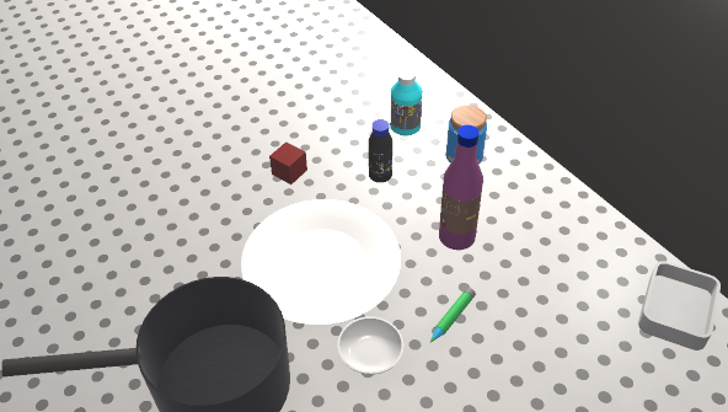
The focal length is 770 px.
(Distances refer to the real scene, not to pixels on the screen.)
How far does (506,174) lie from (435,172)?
4.85 inches

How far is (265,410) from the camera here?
1.027 metres

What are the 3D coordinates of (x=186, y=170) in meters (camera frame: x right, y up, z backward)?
(-0.328, 0.066, -1.401)

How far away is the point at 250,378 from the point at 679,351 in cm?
61.4

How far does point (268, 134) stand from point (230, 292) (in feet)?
1.450

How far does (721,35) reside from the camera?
3.888ft

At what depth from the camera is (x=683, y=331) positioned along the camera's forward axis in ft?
3.678

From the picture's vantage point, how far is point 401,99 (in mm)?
1395

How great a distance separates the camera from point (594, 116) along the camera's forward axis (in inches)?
59.02

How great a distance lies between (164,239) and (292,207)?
22.4 cm

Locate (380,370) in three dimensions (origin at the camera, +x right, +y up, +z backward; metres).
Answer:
(0.023, -0.230, -1.089)

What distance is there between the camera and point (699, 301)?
1.191 meters

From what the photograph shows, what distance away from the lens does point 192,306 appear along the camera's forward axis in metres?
1.115

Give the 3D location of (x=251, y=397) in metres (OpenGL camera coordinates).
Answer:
(-0.143, -0.244, -0.981)

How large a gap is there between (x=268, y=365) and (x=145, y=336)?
184 mm

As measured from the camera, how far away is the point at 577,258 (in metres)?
1.252

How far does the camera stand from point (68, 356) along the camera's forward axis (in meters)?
0.984

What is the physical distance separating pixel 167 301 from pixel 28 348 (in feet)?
0.836
